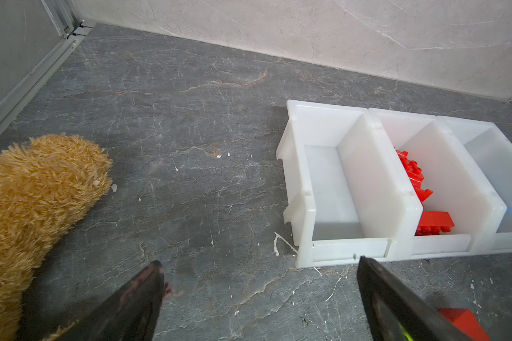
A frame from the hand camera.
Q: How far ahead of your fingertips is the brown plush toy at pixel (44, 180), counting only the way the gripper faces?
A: 7 cm
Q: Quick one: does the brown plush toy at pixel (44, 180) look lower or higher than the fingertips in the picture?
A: higher
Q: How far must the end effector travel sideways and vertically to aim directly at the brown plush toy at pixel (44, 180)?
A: left: 17 cm; up: 1 cm
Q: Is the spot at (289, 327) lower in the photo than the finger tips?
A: yes
